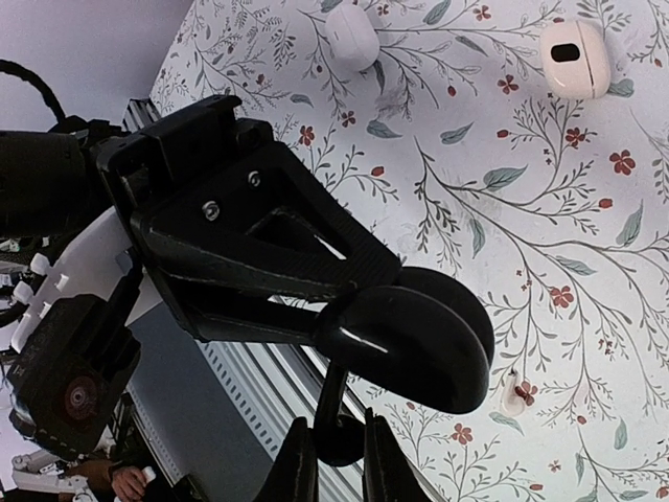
At what distance from the camera does the spot at 550,140 appear? Report lengths in centimeters.
=> 19.6 centimeters.
What is the distance between the camera and the spot at 312,383? Report lengths in centimeters.
=> 33.1 centimeters.
Is the spot at 362,274 nearer to the camera than the spot at 605,421, or the other way round?
=> The spot at 362,274.
In terms of distance to the camera, which is greater: the spot at 522,170 or the spot at 107,450?
=> The spot at 107,450.
From the camera, how far is the spot at 279,292? Report lengths in centimeters.
=> 10.5 centimeters.
Quick check: how far is the spot at 279,292 from the spot at 550,140? Report lengths in centimeters.
=> 19.9 centimeters.
So how far is the spot at 312,383 from the spot at 107,450? Report lengths in centimeters.
=> 87.4 centimeters.
